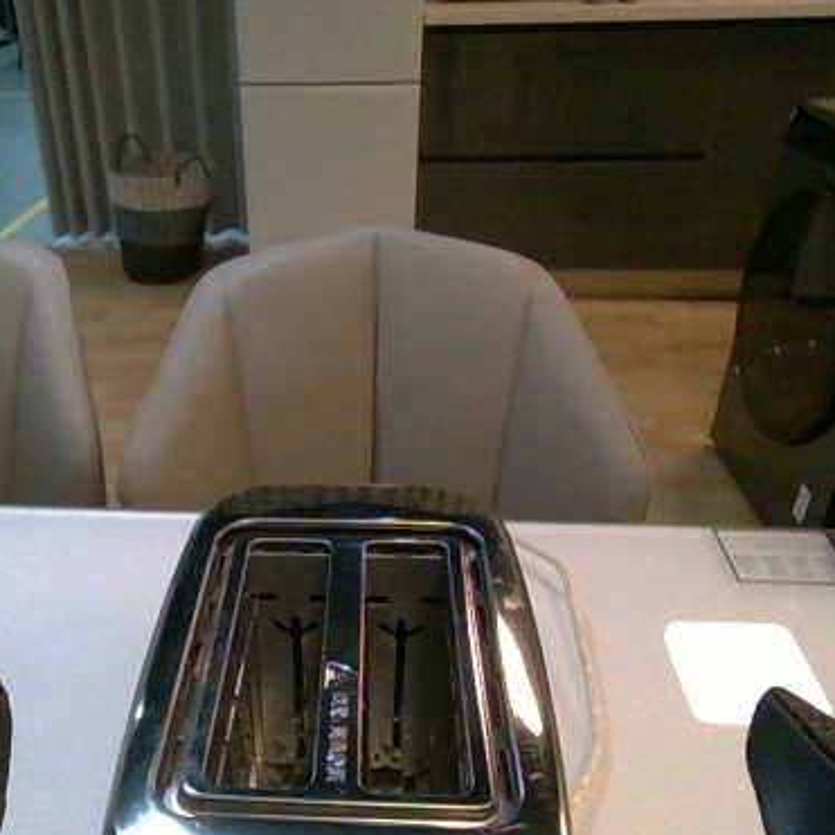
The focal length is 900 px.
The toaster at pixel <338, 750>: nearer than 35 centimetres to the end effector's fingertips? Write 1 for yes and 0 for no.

1

